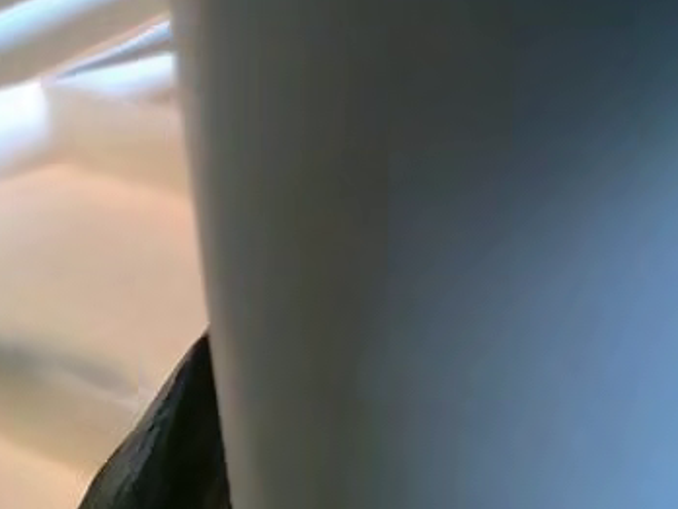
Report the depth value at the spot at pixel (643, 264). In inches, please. Approximately 1.7 in
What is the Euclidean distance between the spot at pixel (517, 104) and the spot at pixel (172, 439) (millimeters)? Approximately 41 mm
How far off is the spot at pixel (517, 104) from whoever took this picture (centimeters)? Approximately 4.2 cm
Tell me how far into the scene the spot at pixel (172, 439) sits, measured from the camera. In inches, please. Approximately 2.6 in
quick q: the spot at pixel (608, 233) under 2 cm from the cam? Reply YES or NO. NO
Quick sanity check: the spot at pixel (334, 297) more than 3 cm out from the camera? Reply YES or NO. YES
